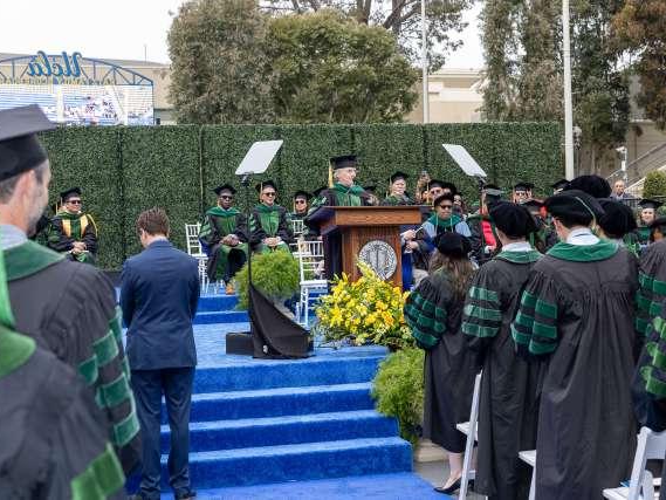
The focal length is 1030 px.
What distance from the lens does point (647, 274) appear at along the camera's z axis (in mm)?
5745

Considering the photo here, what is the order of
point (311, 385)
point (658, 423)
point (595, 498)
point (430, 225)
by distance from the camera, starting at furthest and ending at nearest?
point (430, 225), point (311, 385), point (595, 498), point (658, 423)

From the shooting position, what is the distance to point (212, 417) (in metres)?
8.96

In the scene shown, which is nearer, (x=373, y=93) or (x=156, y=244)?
(x=156, y=244)

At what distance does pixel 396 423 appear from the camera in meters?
8.91

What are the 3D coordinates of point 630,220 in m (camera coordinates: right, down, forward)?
(1.96, -0.19, 6.76)

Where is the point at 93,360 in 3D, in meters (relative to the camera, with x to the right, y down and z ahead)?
(-0.63, 0.29, 2.73)

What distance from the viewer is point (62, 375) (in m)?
1.90

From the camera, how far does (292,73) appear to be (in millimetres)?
32303

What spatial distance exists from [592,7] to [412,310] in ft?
103

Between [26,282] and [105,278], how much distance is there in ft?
1.10

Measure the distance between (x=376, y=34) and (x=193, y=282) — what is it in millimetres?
27060

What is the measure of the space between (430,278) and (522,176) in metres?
14.2

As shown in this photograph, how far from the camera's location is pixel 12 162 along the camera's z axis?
2.52m

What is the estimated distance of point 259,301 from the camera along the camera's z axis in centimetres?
1004

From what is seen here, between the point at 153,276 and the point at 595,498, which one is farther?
the point at 153,276

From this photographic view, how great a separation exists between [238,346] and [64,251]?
5097 mm

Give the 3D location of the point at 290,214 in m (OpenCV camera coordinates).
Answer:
(-0.74, -0.61, 17.95)

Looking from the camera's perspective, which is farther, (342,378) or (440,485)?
(342,378)

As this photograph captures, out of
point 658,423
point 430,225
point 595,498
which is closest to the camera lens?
point 658,423

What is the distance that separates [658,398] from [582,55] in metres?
34.1

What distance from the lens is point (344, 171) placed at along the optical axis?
41.8ft

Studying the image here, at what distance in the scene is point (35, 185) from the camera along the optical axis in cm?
259
